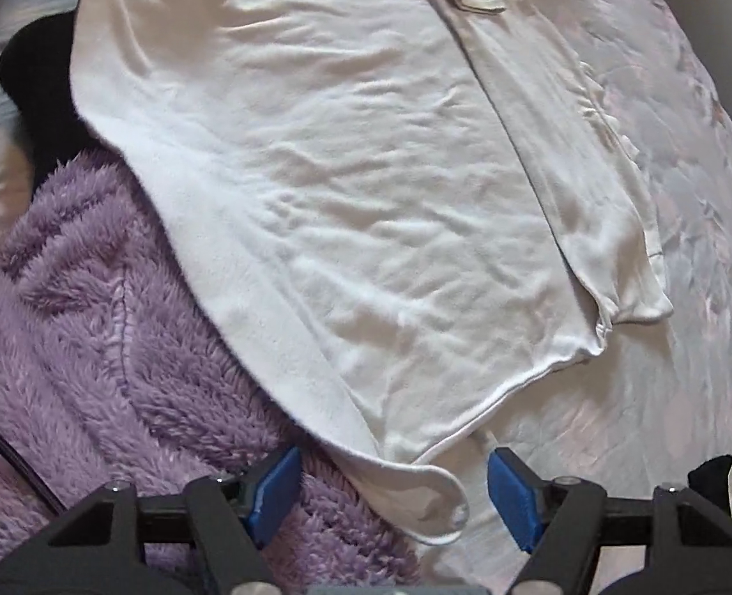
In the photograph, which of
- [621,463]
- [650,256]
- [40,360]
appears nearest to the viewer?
[40,360]

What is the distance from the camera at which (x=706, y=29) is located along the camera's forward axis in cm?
135.0

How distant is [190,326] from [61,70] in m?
0.204

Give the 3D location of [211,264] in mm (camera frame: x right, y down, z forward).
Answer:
(-55, -12, 167)

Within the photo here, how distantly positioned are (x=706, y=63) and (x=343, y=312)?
6.636ft

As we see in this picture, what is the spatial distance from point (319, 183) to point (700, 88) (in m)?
1.047

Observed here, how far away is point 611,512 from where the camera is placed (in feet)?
0.245

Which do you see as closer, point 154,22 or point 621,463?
point 154,22

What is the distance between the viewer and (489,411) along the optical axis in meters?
0.313

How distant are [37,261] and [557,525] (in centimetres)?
18.8

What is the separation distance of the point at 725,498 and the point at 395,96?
625mm

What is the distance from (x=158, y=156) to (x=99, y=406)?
109mm

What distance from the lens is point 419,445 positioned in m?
0.284

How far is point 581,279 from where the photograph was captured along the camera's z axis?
0.392m

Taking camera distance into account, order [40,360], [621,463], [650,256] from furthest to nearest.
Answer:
[650,256] > [621,463] > [40,360]

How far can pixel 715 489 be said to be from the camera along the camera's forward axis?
44.6 cm

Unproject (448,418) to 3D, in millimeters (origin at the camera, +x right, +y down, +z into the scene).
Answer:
(53, 78, 299)

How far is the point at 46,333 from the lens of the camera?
141 mm

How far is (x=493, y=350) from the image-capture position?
0.340m

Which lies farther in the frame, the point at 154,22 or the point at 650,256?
the point at 650,256

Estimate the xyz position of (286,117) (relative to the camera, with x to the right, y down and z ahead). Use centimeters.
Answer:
(-5.6, -12.5, 31.3)

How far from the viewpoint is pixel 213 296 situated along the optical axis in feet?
0.528

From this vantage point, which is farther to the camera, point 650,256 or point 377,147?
point 650,256
